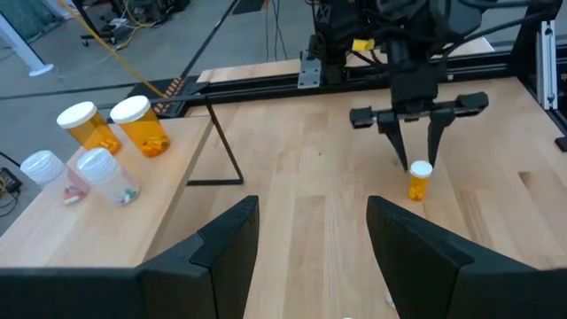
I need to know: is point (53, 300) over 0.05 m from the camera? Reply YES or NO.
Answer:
NO
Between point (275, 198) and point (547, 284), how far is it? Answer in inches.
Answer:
About 17.0 in, straight-line.
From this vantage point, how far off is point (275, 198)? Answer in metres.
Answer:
I'd say 0.466 m.
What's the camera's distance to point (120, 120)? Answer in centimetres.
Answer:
That's 32.1 cm.
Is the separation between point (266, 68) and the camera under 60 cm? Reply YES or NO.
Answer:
NO
